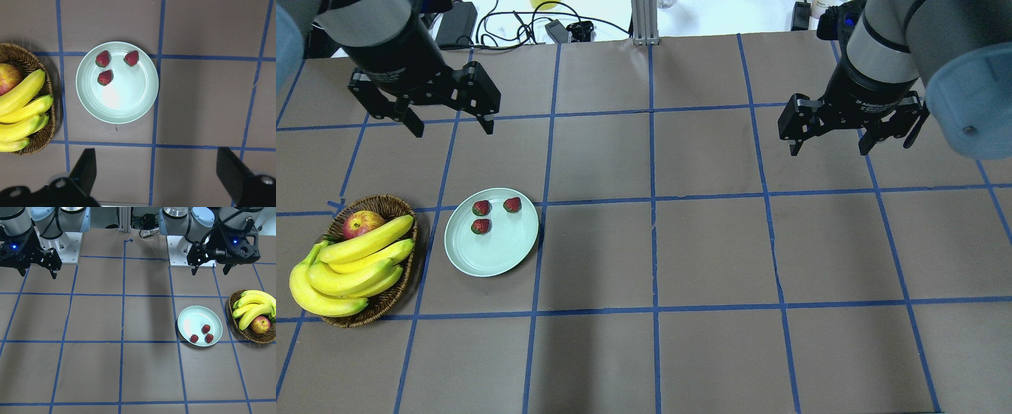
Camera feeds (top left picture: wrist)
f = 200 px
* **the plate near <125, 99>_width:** 19.5 centimetres
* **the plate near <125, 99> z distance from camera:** 50.0 centimetres
